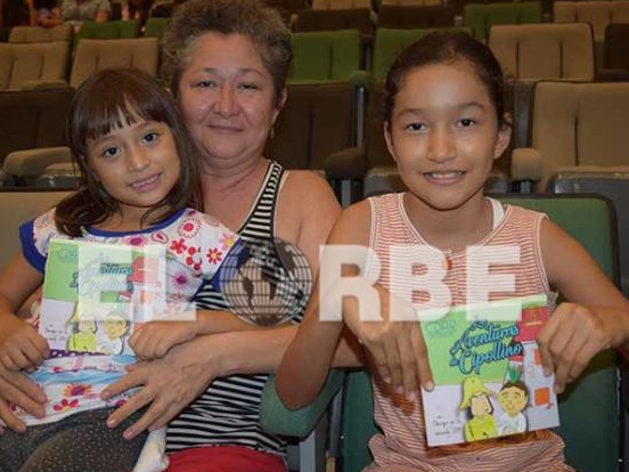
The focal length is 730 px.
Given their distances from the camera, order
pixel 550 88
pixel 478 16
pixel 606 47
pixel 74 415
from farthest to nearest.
1. pixel 478 16
2. pixel 606 47
3. pixel 550 88
4. pixel 74 415

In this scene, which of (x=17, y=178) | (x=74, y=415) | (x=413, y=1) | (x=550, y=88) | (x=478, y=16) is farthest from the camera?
(x=413, y=1)

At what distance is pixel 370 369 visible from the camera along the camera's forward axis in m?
1.42

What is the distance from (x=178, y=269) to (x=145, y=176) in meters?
0.19

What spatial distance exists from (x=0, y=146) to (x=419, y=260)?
300 centimetres

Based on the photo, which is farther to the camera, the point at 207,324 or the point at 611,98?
the point at 611,98

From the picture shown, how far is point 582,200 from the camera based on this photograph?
60.2 inches

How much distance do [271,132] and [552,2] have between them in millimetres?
6264

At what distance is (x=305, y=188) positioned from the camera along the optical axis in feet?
5.02

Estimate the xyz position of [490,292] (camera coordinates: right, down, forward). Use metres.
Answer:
(0.31, 0.10, 1.31)

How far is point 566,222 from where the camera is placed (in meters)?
1.51

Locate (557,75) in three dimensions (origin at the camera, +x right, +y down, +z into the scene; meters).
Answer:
(1.50, -0.99, 4.53)

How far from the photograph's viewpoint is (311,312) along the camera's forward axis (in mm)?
1204

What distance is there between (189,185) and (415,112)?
1.58 feet

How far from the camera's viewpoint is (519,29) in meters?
4.66

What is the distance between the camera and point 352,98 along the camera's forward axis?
10.7ft

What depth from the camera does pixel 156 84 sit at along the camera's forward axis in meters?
1.46

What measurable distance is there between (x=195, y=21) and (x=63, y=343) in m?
0.71

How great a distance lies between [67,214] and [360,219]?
604 millimetres

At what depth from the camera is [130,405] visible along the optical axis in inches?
49.8

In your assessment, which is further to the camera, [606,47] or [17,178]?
[606,47]

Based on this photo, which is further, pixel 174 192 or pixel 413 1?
pixel 413 1

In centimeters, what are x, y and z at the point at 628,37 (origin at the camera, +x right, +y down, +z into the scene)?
(203, -129, 478)
